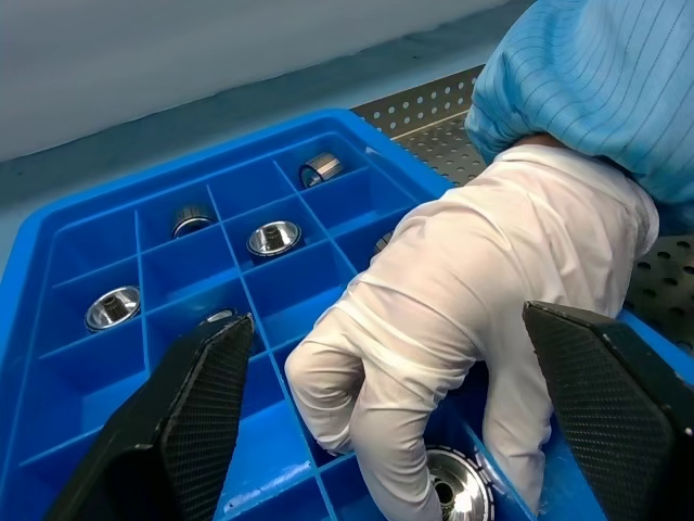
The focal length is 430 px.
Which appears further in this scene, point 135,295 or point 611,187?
point 135,295

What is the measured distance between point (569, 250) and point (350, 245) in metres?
0.129

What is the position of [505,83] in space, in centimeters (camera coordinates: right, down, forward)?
(6.1, -7.0, 15.9)

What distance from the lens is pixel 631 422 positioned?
2.68 inches

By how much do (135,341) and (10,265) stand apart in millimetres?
95

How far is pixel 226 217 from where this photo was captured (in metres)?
0.317

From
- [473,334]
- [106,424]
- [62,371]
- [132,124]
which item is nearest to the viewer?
[106,424]

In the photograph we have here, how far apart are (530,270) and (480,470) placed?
7.0 cm

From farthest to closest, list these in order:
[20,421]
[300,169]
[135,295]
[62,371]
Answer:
1. [300,169]
2. [135,295]
3. [62,371]
4. [20,421]

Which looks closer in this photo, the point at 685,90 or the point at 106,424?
the point at 106,424

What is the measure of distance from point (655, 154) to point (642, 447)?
10.5 cm

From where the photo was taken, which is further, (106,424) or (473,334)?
(473,334)

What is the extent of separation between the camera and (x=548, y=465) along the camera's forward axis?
0.538 feet

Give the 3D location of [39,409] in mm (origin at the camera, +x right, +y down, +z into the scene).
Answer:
(-140, 64, 193)

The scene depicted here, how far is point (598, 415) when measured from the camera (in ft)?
0.253

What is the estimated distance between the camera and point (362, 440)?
12.7cm

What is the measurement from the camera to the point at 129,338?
0.728ft

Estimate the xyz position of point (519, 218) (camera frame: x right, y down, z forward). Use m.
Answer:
(0.053, -0.015, 0.129)

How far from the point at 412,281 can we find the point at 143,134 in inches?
20.11

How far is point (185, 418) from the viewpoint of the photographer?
68mm

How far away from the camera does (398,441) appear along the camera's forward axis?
124 mm

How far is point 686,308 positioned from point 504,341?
0.154m

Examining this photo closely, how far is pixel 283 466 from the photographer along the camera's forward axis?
0.183 metres
